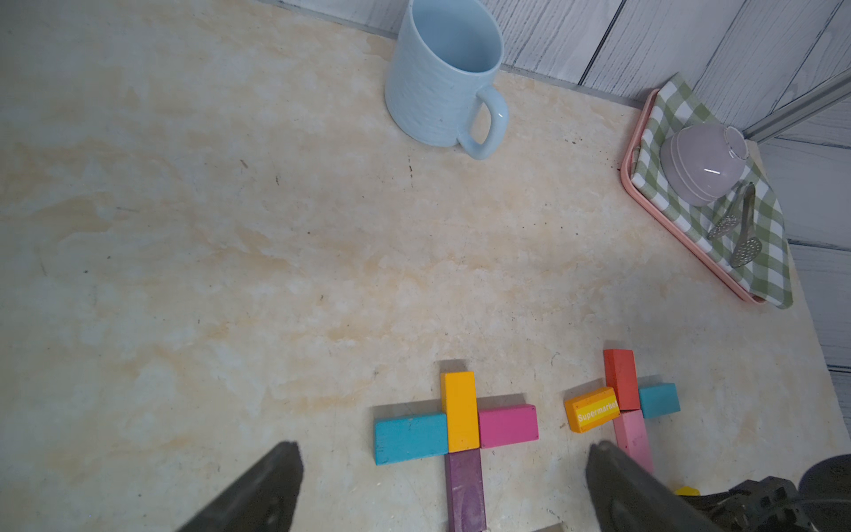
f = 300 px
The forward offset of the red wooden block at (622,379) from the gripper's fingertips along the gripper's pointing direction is 0.179 m.
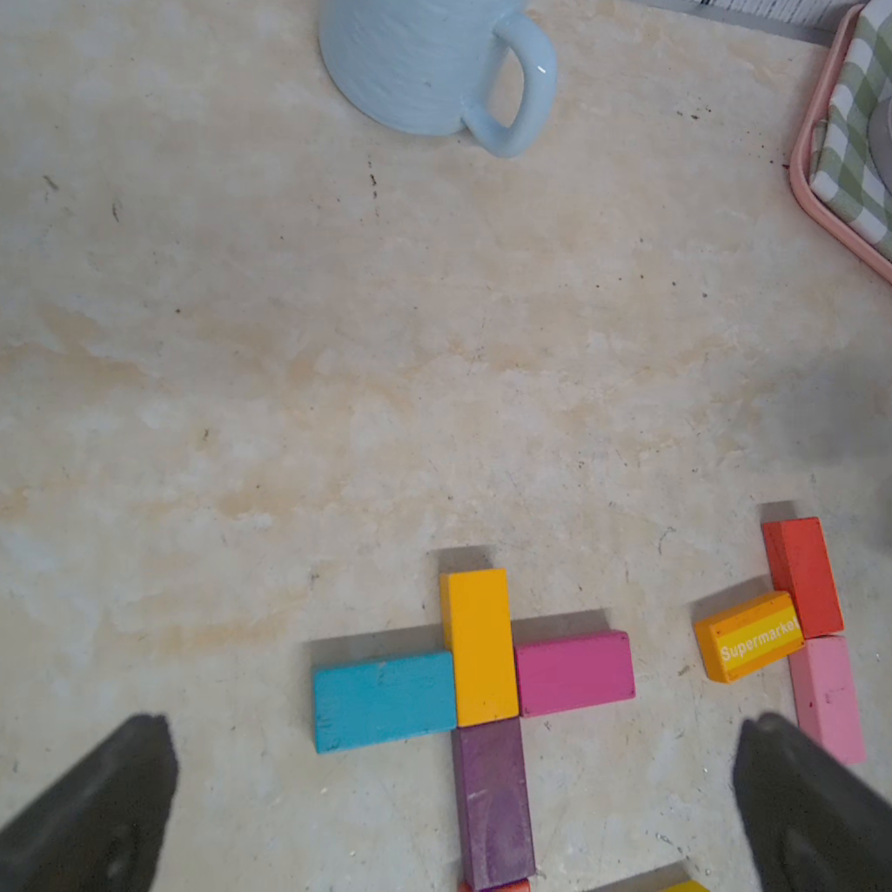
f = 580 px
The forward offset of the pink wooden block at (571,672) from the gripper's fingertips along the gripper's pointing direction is 0.125 m.
